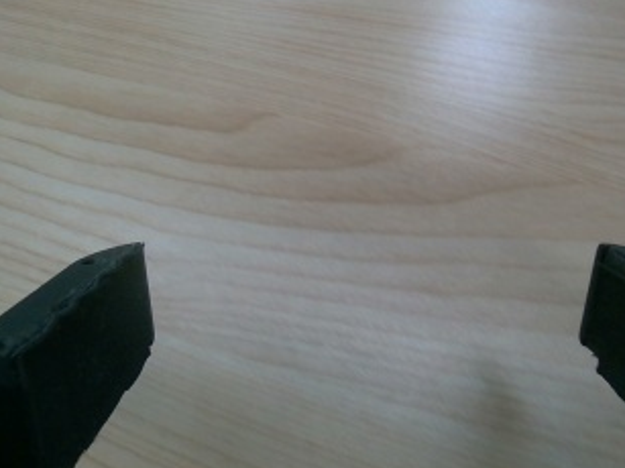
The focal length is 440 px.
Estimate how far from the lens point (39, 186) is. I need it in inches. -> Approx. 5.9 inches.
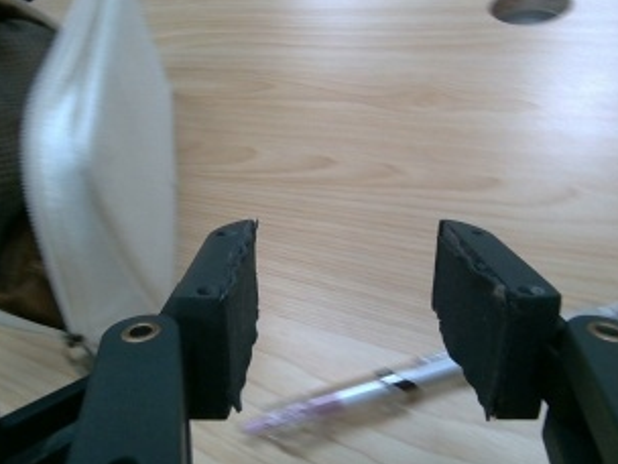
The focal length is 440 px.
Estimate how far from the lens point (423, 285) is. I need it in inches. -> Approx. 7.3 inches.
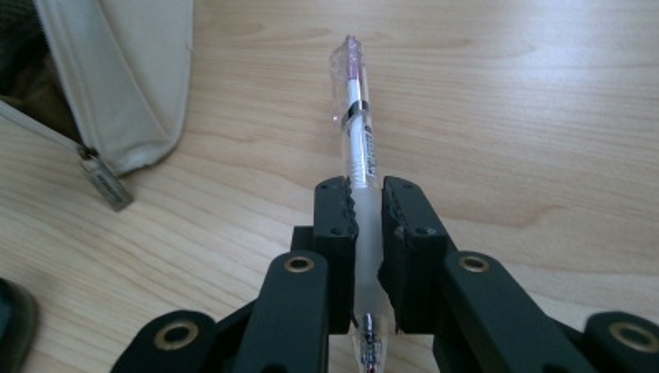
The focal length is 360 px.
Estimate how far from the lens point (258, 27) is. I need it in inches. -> Approx. 9.6 inches.
